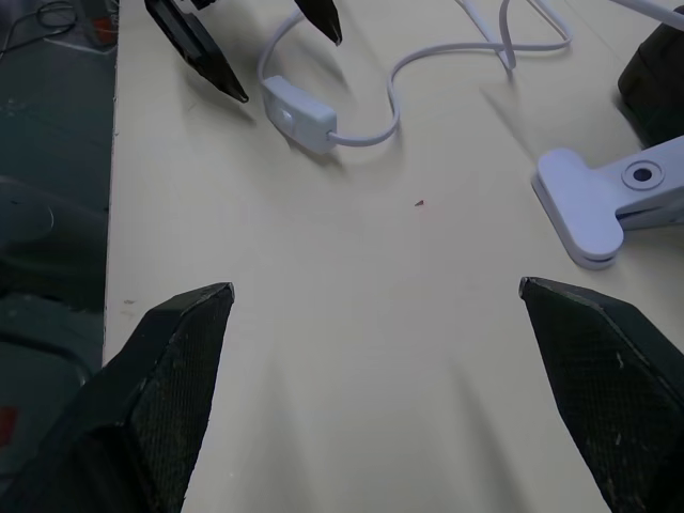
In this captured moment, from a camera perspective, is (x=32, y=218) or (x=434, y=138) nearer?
(x=434, y=138)

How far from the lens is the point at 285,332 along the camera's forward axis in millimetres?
193

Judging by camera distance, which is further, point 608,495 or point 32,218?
point 32,218

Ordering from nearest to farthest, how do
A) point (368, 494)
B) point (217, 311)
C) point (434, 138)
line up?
point (217, 311) → point (368, 494) → point (434, 138)

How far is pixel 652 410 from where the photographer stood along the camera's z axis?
61mm

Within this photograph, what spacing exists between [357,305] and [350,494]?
0.265 feet

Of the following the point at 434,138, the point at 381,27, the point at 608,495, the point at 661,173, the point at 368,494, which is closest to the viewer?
the point at 608,495

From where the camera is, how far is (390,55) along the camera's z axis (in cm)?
31.1

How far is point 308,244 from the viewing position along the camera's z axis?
0.219 m

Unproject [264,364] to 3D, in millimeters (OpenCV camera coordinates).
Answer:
(-31, 48, 184)

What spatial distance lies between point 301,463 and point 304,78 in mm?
236

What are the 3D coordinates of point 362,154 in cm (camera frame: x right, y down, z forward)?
(1.6, -6.2, 25.7)

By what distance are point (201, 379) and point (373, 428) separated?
0.371 ft

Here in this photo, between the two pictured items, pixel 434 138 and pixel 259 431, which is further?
pixel 434 138

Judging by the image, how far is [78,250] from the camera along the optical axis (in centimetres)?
37.4

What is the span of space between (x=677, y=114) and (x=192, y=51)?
303 mm

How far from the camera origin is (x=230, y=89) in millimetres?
251

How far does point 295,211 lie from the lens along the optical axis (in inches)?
9.03

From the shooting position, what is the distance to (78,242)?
0.375 metres

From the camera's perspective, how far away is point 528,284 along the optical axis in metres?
0.101

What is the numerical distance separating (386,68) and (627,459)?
0.290 meters

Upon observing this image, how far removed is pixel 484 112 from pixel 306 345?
0.207m

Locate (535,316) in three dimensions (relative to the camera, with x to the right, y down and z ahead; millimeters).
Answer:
(46, 14, 97)
